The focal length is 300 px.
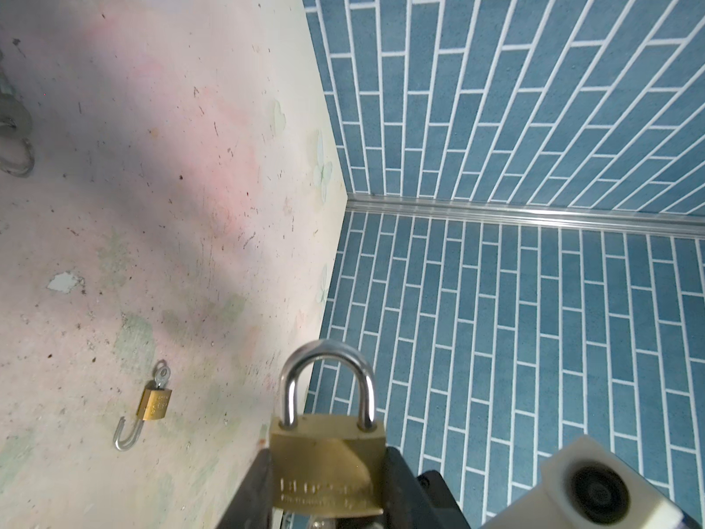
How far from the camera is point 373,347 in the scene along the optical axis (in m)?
0.698

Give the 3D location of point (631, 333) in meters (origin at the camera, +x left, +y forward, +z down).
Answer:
(-0.567, 0.656, 0.134)

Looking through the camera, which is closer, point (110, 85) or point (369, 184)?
point (110, 85)

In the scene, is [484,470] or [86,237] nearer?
[86,237]

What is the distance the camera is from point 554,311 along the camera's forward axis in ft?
2.248

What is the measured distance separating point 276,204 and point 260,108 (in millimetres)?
104

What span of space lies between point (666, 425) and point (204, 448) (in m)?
0.809

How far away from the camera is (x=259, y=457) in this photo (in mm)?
82

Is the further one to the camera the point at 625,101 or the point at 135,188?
the point at 625,101

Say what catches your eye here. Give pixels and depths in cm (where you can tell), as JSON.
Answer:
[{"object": "silver shackle", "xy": [327, 371]}, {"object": "small brass padlock", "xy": [154, 403], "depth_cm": 20.1}]

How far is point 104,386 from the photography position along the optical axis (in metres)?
0.170

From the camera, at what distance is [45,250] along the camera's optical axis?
0.446ft

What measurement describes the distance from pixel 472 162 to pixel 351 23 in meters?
0.344

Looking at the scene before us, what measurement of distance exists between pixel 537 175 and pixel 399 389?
509mm

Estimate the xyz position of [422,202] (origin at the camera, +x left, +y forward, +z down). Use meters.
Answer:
(-0.173, 0.789, -0.143)

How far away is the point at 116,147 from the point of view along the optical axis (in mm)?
169

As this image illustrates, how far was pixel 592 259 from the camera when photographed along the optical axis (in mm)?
717

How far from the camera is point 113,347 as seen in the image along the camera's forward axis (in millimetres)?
174
